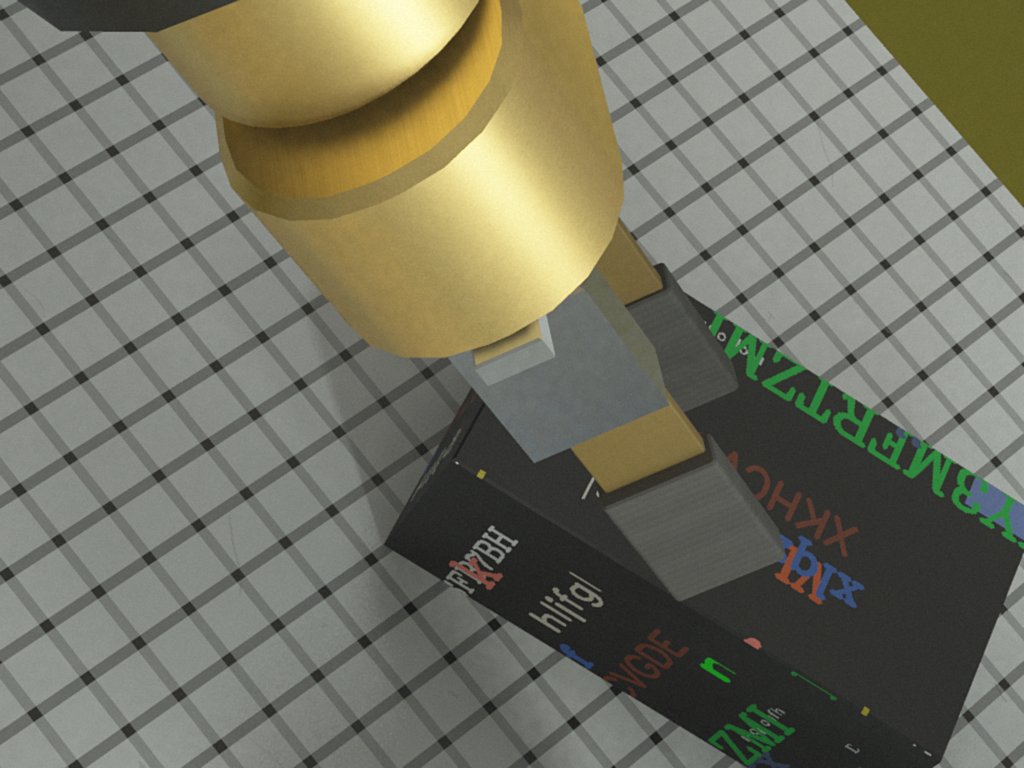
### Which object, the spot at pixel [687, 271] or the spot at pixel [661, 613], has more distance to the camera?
the spot at pixel [687, 271]

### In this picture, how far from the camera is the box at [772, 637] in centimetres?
approximately 78.8 centimeters

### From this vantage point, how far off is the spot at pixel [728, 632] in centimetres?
approximately 78.5 centimeters

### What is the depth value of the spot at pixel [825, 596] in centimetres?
approximately 80.0 centimeters

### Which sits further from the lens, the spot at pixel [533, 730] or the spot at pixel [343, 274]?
the spot at pixel [533, 730]

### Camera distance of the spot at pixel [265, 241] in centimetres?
approximately 86.1 centimeters

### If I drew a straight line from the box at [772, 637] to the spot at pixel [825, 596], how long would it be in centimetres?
approximately 2.3 centimeters

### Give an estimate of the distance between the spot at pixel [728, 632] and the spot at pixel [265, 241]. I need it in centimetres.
approximately 19.2 centimeters

